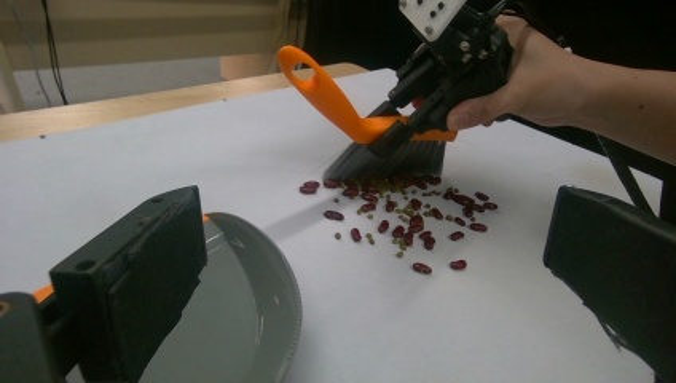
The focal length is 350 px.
Input: If you measured from the camera, how much farther would the small brush at (335, 91) be than point (405, 367) (cm)? Number only.
Output: 6.2
Input: Determine whether point (300, 225) or the grey dustpan at (239, 318) is closer to the camera.
Output: grey dustpan at (239, 318)
Input: Report the depth value at point (48, 34). Use cm. Number only.
Output: 114.2
Input: distance from camera to point (332, 181) (cm)? Number only.
Output: 34.5
Input: Which object lies further away from the lens, point (349, 265) or point (169, 24)?
Output: point (169, 24)
